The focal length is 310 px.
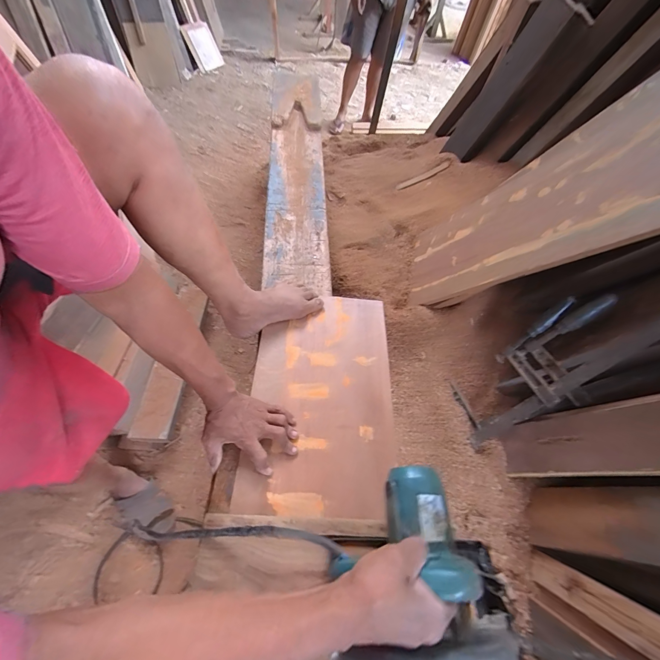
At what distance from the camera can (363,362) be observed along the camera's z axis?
0.66 meters

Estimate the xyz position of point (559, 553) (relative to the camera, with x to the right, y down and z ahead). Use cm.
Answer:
(52.1, 50.7, 70.1)

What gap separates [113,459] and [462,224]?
1362 mm

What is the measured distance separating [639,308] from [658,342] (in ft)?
0.23

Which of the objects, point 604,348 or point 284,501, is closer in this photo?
point 284,501

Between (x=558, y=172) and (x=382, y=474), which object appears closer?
(x=382, y=474)

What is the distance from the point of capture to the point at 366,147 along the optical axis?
163.8 cm

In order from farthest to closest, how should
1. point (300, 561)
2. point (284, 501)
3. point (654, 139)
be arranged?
point (654, 139)
point (284, 501)
point (300, 561)

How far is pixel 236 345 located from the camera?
4.573 ft

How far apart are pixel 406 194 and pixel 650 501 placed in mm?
1113

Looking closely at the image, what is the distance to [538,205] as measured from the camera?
0.74 meters

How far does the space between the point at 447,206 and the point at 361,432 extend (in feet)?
2.90

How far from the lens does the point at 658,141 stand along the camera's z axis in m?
0.60

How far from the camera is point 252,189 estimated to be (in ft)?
5.85

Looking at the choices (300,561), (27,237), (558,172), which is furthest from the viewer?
(558,172)

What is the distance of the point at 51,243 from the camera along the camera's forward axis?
267 mm

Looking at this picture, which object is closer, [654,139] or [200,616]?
[200,616]

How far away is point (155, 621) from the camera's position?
0.25 meters

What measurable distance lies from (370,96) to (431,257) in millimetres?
1683

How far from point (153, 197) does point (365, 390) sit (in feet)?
1.58

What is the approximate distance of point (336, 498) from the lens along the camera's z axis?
506 mm

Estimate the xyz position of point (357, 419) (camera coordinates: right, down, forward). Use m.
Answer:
(0.053, 0.170, 0.589)

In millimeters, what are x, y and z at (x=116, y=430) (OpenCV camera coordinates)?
(-708, 332, 1025)
